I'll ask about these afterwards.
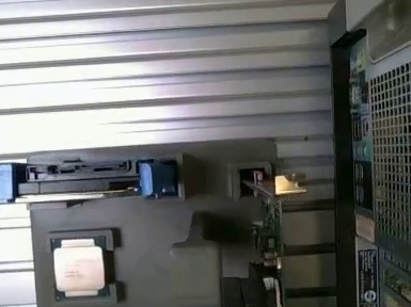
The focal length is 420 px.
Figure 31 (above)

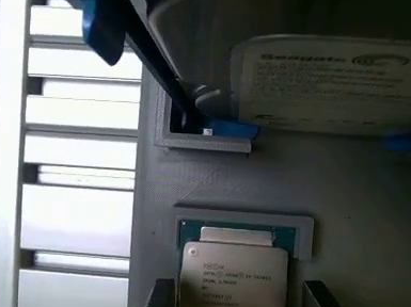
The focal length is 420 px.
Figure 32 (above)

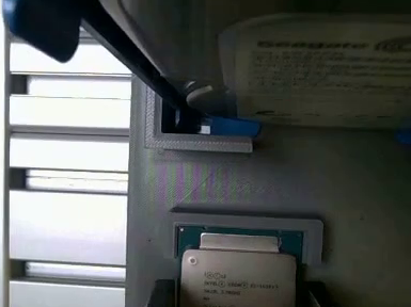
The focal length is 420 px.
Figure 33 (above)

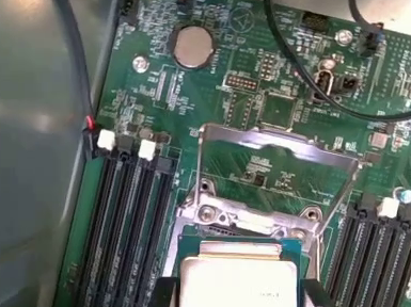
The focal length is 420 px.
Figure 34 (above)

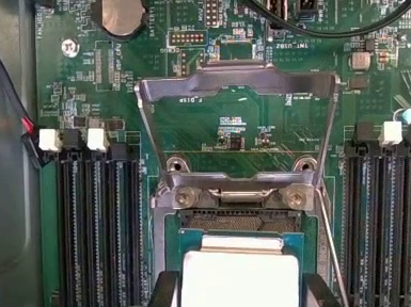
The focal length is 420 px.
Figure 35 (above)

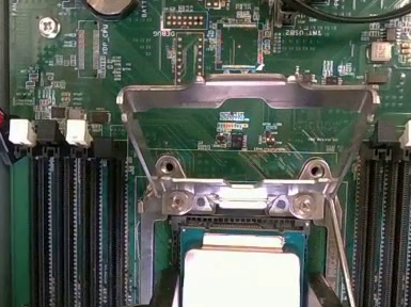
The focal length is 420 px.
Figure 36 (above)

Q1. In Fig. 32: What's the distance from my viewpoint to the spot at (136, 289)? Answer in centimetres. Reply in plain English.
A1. Estimated at 18 cm.

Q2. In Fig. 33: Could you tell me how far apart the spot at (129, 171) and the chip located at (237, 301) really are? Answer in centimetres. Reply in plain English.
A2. My estimate is 6 cm.

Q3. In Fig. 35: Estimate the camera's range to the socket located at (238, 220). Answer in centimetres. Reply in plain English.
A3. The depth is 18 cm.

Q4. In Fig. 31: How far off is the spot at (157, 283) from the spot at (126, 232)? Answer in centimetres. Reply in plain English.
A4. Somewhere around 5 cm.

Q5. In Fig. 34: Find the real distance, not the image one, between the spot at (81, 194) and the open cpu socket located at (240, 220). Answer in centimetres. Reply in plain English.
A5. They're about 8 cm apart.

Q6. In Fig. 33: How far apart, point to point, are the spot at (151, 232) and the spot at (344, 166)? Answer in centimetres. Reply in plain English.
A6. That's roughly 8 cm.

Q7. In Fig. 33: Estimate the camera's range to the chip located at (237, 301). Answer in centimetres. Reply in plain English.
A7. Roughly 15 cm.

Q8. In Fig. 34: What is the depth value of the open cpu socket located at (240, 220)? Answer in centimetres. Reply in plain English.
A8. 21 cm from the camera.

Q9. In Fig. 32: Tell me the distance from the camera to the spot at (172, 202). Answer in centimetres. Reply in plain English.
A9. Roughly 18 cm from the viewpoint.

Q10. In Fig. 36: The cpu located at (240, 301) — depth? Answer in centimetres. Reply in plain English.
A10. 15 cm from the camera.

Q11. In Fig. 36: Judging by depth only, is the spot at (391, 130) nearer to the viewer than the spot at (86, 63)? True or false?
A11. true

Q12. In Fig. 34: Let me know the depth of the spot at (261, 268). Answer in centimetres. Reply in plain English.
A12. Its depth is about 14 cm.

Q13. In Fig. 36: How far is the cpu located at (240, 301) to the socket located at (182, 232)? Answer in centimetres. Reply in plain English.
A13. roughly 3 cm

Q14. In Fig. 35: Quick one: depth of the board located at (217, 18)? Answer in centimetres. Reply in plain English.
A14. Somewhere near 18 cm.

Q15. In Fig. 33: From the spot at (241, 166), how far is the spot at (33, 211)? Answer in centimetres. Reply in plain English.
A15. approx 9 cm

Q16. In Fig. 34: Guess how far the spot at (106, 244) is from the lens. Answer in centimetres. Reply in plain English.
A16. Estimated at 21 cm.

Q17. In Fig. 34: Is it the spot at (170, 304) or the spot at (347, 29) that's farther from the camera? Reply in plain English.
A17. It would be the spot at (347, 29).

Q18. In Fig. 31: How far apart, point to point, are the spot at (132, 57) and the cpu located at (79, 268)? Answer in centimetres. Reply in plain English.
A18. It's about 19 cm.

